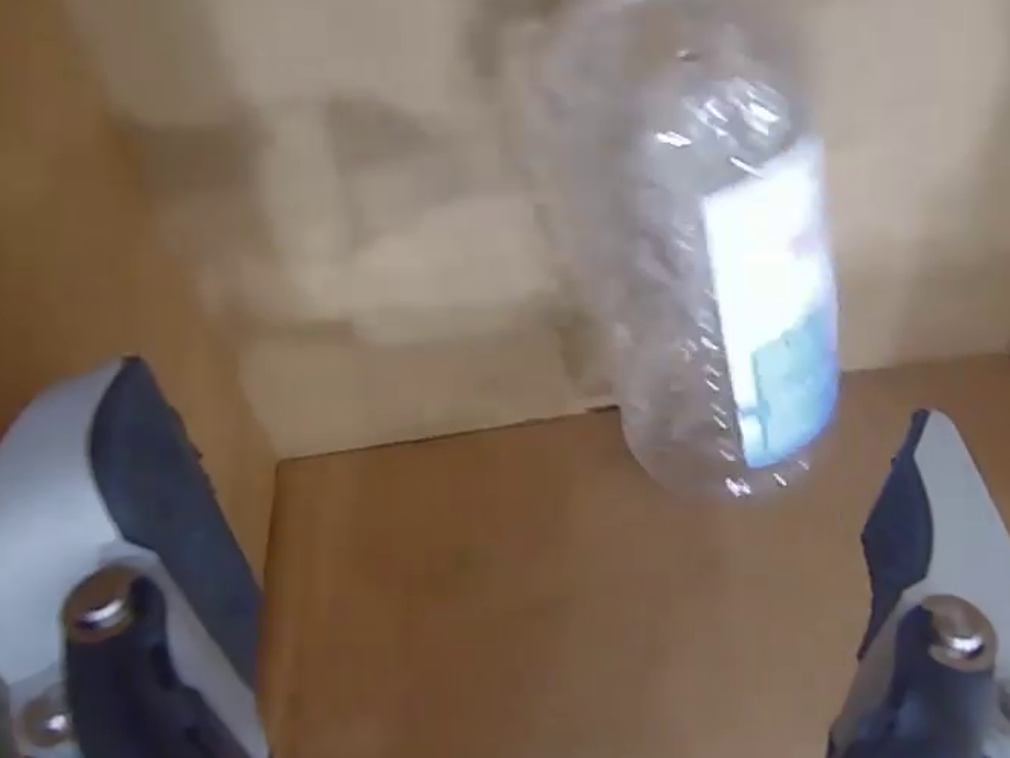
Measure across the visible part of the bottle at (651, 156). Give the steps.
Actual span ~ 5.8 cm
Opposite edges: (543, 186), (803, 115)
Span in the image = sqrt((803 - 543)**2 + (186 - 115)**2) = 270 px
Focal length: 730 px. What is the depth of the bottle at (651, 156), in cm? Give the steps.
Depth = focal length * actual span / span in the image = 730 * 5.8 / 270 = 15.7 cm
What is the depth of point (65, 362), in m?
0.140
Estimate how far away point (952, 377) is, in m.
0.280
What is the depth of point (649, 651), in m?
0.209
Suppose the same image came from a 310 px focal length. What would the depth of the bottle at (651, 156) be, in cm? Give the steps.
Depth = focal length * actual span / span in the image = 310 * 5.8 / 270 = 6.7 cm
